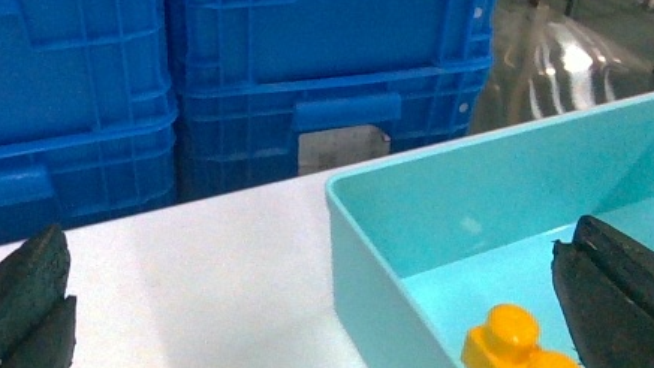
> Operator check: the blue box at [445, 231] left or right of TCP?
right
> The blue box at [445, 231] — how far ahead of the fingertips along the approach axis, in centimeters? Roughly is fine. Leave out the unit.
23
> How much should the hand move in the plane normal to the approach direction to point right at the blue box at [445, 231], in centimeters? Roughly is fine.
11 to the right and 22 down
